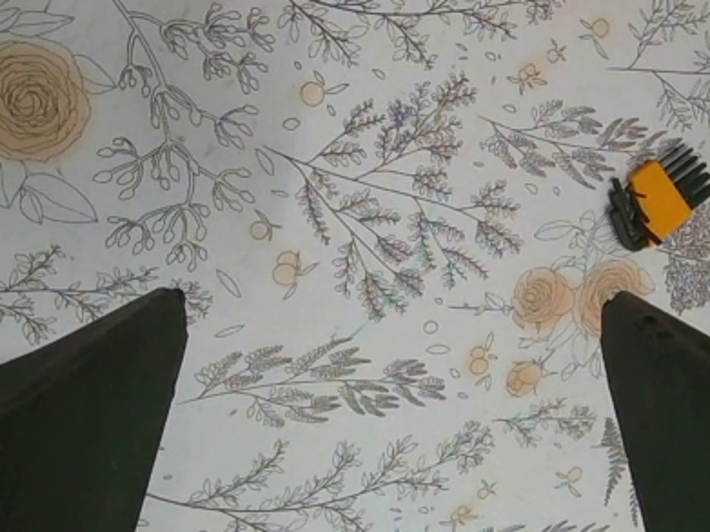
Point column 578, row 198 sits 31.3 cm from the camera.
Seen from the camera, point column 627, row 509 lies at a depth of 37.0 cm.
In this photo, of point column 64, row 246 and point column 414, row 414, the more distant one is point column 414, row 414.
